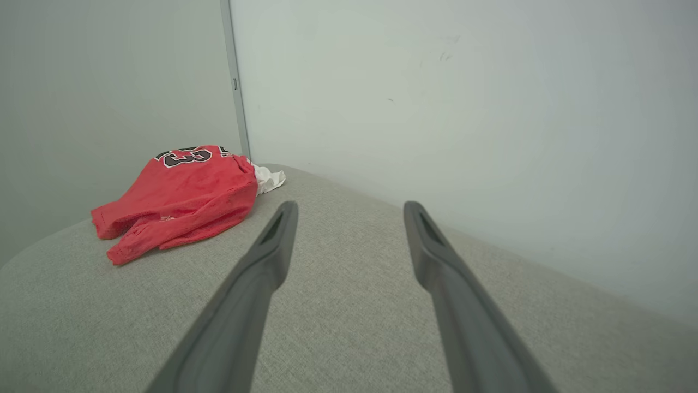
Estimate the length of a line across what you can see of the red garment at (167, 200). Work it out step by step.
Physical size ≈ 24.3 cm
Endpoints: (94, 223), (254, 173)
Size in pixels = √((254 - 94)² + (223 - 173)²) = 168 px
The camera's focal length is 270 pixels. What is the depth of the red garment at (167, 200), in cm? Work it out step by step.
Depth = focal length × physical size / size in pixels = 270 × 24.3 / 168 = 39.1 cm
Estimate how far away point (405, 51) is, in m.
0.53
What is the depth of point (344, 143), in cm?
71.1
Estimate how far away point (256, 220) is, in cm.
40.7
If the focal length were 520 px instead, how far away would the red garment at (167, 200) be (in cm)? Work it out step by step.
Depth = focal length × physical size / size in pixels = 520 × 24.3 / 168 = 75.2 cm
